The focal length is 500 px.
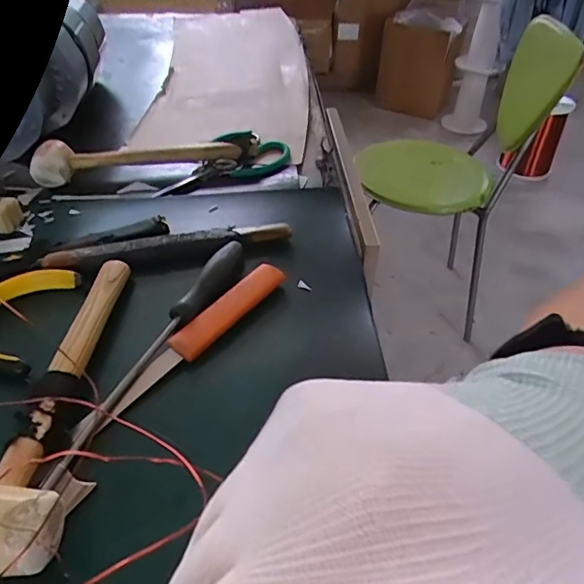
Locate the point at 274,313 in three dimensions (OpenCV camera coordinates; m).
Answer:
(-0.015, 0.019, 0.434)

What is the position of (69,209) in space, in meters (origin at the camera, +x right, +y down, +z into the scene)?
(-0.250, -0.093, 0.558)

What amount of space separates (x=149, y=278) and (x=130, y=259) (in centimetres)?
2.5

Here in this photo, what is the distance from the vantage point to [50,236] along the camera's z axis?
20.80 inches

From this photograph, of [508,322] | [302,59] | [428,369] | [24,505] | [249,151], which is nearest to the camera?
[24,505]

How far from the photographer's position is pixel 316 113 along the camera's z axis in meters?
0.780

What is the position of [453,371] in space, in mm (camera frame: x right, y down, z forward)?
(476, 234, 1464)

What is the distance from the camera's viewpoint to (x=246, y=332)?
0.423 m

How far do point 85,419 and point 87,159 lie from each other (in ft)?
1.263

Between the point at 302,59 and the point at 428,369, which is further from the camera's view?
the point at 428,369

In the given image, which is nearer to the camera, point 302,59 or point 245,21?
point 302,59

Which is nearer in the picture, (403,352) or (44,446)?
(44,446)

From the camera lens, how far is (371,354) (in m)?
0.416

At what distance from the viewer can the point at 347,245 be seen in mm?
513

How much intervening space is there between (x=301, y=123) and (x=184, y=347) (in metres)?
0.462

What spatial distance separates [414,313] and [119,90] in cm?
103.2

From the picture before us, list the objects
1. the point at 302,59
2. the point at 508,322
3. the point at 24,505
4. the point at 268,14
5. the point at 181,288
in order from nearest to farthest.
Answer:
the point at 24,505 < the point at 181,288 < the point at 302,59 < the point at 268,14 < the point at 508,322

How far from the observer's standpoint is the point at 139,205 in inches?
22.78

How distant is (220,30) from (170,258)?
2.792 feet

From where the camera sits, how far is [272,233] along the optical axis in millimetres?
495

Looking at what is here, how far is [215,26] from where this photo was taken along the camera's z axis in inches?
44.31

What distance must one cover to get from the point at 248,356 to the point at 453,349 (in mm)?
1207

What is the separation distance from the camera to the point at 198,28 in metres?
1.148
